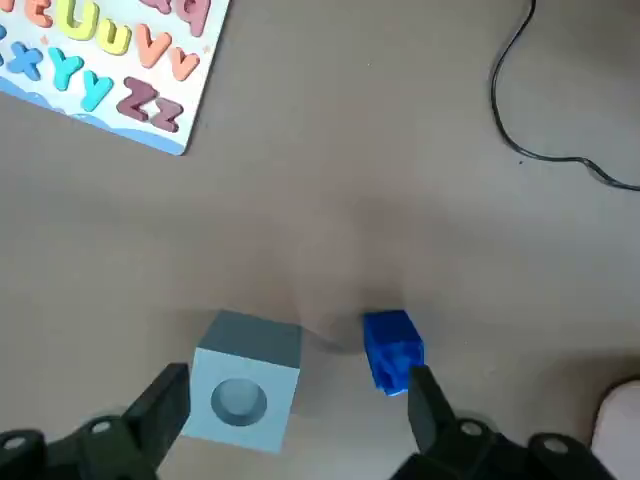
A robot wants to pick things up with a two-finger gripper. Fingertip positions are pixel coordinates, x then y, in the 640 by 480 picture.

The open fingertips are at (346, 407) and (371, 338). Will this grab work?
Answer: No

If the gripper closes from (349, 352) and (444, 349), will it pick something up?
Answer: Yes

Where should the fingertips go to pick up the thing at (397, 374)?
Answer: [[358, 372], [435, 343]]

